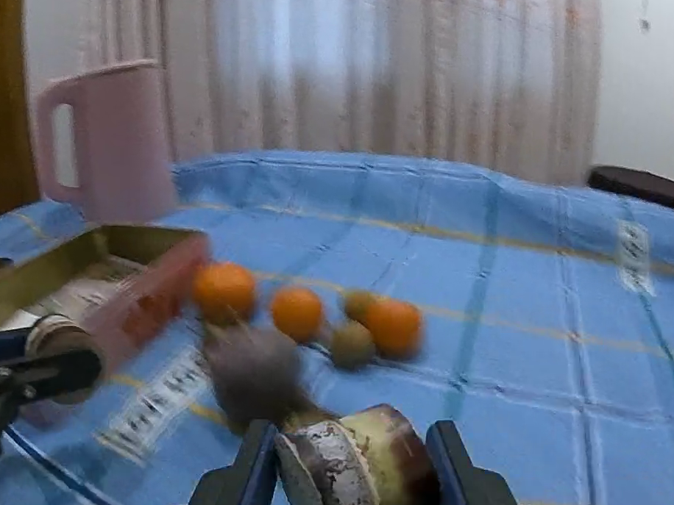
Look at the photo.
Question: If the robot pushed the fruit group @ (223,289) sideways toward the kiwi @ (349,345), would it push to the left or right, as seen by the camera?
Answer: right

Question: After the pink jug and the fruit group trade places, the fruit group ends up on which side of where it started in the image, right or left?
Answer: left

Question: If motion from the pink jug's position to the kiwi's position continued one more equal step, would it end up to the left or right of the kiwi?
Answer: right

